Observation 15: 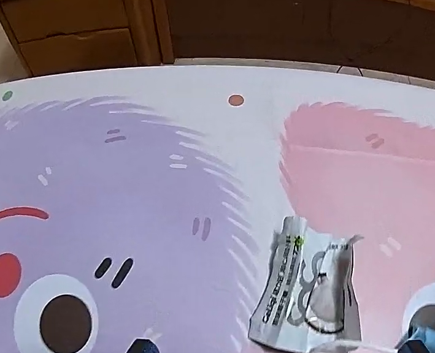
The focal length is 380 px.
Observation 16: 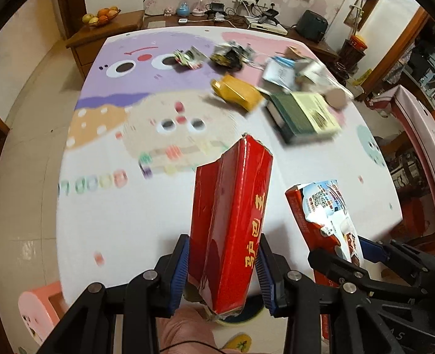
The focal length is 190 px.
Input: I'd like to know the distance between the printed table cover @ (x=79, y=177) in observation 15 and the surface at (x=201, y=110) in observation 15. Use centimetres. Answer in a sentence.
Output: It comes to 10.7 cm.
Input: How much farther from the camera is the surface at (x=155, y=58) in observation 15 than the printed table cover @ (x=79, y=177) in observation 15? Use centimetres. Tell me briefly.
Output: by 92.2 cm
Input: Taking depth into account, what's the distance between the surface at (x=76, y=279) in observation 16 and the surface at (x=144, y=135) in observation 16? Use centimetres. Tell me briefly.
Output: Roughly 21.7 cm in a straight line.
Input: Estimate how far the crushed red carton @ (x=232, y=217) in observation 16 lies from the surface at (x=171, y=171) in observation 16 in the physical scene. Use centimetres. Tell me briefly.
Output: Straight line: 17.2 cm.
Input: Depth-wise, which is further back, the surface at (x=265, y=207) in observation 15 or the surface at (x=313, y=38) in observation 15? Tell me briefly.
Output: Looks like the surface at (x=313, y=38) in observation 15.
